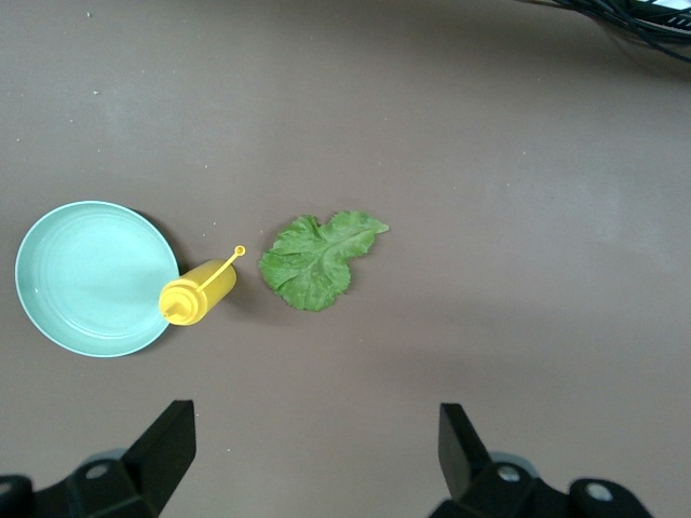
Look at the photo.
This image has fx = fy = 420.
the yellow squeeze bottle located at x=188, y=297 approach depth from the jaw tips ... 23.5 cm
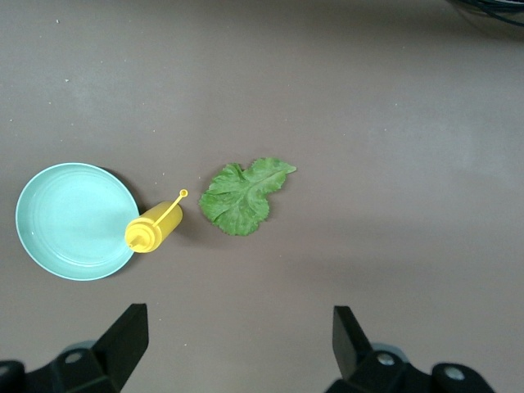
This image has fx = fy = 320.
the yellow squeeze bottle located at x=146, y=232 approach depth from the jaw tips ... 23.3 cm
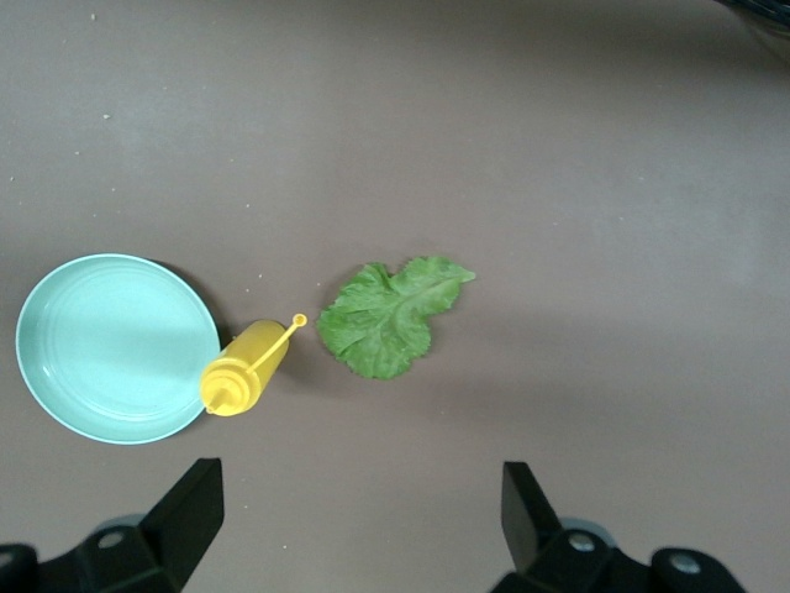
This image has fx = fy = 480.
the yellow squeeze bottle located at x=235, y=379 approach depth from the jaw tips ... 19.7 cm
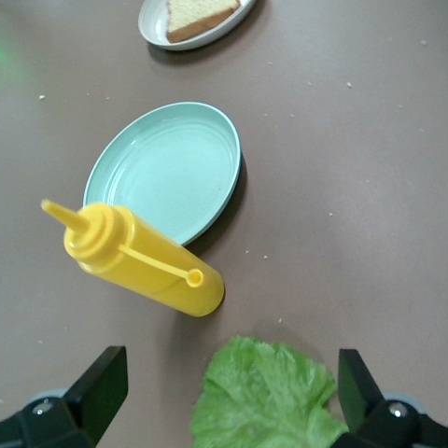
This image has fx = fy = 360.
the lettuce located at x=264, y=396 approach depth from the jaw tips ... 10.5 cm
